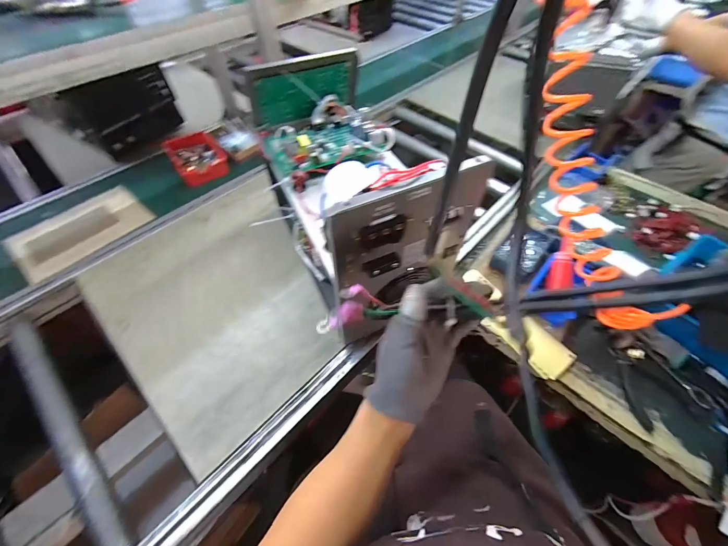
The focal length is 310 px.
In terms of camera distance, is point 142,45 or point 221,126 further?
point 221,126

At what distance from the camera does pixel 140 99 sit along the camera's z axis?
987 mm

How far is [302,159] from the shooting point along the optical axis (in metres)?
0.574

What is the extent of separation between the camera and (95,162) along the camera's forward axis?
1042 mm

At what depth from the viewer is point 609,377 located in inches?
23.96

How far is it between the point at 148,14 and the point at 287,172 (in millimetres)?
672

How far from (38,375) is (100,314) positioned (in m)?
0.154

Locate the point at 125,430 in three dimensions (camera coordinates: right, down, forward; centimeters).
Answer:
(-60.8, 40.2, 79.3)

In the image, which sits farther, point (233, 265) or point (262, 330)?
point (233, 265)

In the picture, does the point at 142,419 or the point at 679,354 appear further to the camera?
the point at 142,419

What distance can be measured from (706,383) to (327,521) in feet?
2.444

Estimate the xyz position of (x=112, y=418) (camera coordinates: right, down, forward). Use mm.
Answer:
(-756, 439, 934)

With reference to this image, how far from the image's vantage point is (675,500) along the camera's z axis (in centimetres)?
56.1

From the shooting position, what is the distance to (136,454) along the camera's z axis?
76.3cm

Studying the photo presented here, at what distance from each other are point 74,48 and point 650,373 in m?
1.231

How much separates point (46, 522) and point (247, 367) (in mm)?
599

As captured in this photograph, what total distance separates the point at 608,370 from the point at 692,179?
2.811 ft

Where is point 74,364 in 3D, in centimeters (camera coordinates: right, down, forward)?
(-80.3, 25.4, 86.1)

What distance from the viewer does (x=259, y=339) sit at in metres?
0.660

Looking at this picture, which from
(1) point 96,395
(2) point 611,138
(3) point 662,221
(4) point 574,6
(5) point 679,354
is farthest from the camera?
(2) point 611,138

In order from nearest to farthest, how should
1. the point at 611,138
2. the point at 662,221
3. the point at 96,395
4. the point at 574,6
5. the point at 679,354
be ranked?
the point at 679,354
the point at 662,221
the point at 96,395
the point at 574,6
the point at 611,138

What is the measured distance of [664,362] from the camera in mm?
601

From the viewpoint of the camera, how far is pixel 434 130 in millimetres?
1223
